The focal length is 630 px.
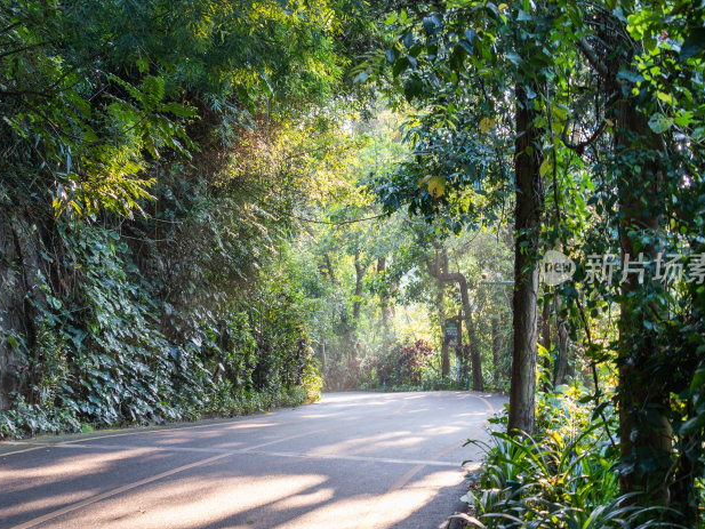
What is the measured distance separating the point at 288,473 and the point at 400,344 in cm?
3506

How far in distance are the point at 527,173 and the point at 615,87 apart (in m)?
1.72

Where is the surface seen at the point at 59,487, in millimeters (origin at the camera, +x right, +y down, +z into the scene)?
(-2872, 2187, 6084)

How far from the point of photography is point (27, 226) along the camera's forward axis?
10552mm

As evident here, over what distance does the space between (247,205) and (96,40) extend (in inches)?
288

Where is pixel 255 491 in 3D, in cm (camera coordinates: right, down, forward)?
(-98, 229, 628)

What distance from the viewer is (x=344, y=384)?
45202 millimetres

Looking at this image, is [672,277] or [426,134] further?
[426,134]

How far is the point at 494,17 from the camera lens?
374 cm

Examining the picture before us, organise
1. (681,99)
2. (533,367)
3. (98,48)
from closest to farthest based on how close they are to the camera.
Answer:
(681,99) < (533,367) < (98,48)

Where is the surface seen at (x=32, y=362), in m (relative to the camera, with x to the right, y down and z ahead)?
(-5.24, 1.61, 10.15)

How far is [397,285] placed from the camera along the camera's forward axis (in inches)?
1151

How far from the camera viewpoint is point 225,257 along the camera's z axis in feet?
49.6

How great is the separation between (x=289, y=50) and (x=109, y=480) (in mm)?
5657

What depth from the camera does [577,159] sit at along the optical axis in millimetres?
5654

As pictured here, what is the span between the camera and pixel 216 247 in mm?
14924

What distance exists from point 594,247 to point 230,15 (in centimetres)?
496

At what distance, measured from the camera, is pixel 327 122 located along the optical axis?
15.4 meters

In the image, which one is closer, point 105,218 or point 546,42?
point 546,42

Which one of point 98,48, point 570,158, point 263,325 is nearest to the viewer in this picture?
point 570,158

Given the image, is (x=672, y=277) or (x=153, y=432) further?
(x=153, y=432)

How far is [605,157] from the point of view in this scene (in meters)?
5.17

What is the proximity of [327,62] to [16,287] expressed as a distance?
627 cm
